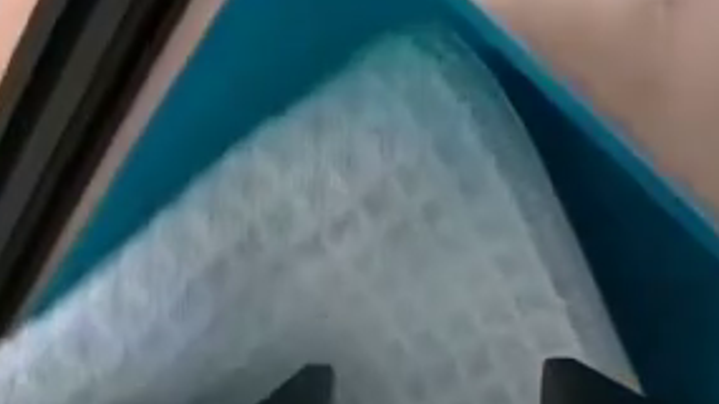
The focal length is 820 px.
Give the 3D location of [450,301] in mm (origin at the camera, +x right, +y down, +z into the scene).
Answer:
(14, 15, 122)

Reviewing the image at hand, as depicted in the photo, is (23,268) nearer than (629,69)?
No

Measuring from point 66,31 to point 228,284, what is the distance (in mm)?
87

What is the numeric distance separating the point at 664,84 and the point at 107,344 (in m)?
0.105

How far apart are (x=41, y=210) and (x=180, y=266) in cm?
8.8

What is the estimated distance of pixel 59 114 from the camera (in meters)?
0.181

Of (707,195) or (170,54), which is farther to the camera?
(170,54)

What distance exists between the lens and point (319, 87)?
119mm

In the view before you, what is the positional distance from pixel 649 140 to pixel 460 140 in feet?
0.173

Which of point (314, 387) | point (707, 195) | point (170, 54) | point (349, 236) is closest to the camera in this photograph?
point (314, 387)

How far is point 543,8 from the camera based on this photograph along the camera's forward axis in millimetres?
153

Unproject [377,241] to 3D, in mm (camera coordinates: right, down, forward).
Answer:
(3, 6, 119)

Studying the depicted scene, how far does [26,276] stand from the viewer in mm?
201

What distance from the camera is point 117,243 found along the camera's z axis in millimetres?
122

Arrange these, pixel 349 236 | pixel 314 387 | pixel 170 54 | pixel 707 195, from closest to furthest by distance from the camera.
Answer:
pixel 314 387, pixel 349 236, pixel 707 195, pixel 170 54

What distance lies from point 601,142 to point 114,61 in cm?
10.2

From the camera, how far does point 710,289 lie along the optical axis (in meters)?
0.149

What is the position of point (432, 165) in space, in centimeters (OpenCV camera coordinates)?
(1.0, -0.5, 11.6)

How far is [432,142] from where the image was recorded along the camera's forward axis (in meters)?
0.115

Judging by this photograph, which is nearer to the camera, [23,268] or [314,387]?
[314,387]

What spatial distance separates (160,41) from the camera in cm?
18.1

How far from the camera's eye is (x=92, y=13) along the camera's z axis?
0.568 feet
